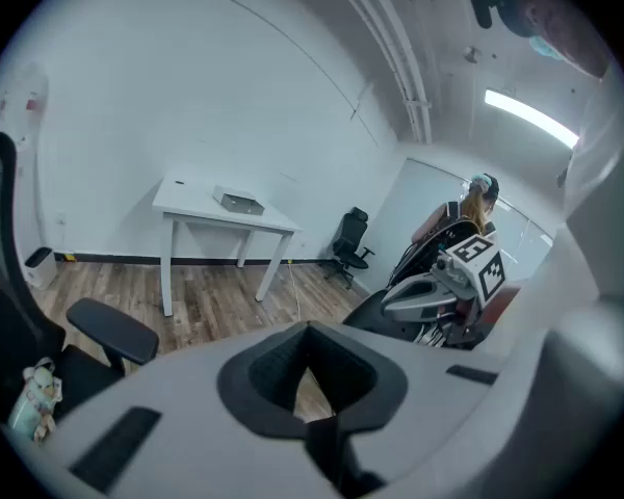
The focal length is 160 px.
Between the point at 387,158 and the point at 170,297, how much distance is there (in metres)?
3.303

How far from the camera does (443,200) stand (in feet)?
6.274

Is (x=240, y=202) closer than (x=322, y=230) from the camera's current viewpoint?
Yes

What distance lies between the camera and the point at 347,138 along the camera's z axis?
1.583m

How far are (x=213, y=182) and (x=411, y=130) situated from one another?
322.0cm

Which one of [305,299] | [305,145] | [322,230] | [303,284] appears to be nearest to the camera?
[305,145]

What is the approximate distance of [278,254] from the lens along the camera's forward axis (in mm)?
1163

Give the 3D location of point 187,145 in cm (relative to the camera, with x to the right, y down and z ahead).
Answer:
(-80.4, -68.1, 73.0)

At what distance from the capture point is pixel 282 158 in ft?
4.114

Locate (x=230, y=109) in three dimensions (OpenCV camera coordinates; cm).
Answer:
(-54.9, -95.3, 76.6)

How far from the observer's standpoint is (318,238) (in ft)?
7.640

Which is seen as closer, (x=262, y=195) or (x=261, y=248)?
(x=262, y=195)

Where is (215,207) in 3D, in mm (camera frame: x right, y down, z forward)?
(-494, -217, 709)

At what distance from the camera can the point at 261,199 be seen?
1.355 meters

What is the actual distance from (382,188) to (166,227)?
2.897 metres

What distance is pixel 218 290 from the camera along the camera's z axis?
1202 mm

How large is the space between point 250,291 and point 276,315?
0.337 m

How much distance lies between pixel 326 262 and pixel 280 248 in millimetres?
1766

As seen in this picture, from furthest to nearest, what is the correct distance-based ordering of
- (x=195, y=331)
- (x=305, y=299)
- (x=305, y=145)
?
(x=305, y=299) > (x=305, y=145) > (x=195, y=331)

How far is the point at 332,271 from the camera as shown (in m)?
2.652

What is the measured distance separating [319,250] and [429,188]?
2.022 m

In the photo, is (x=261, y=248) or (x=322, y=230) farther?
(x=322, y=230)

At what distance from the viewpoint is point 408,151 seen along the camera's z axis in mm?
2204
